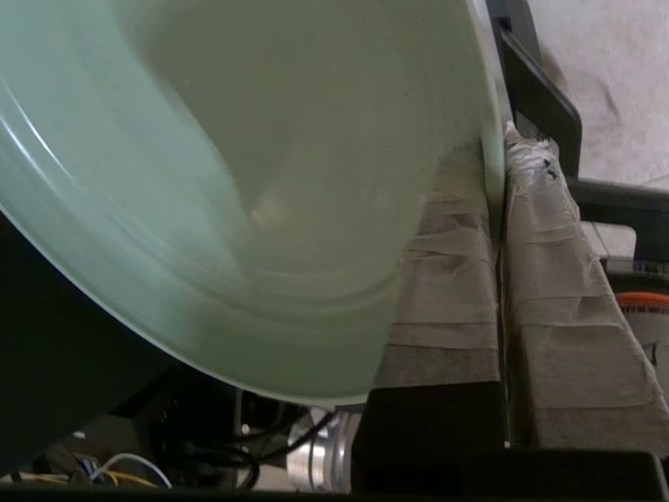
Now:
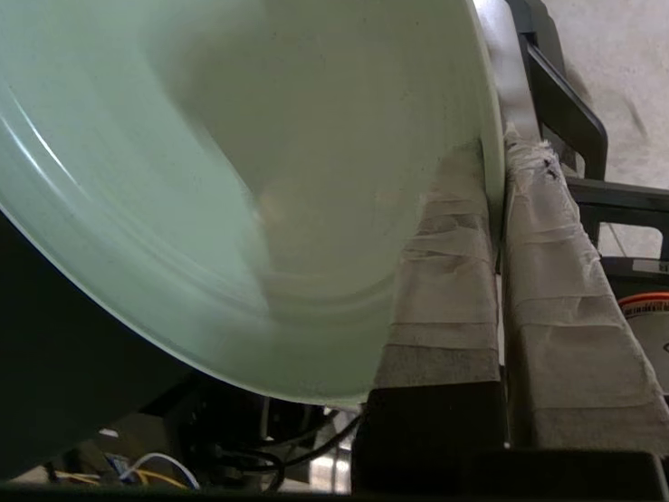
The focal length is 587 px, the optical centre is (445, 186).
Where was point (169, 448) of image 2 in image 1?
[140, 449]
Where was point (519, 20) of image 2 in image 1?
[492, 5]
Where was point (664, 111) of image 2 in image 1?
[638, 94]
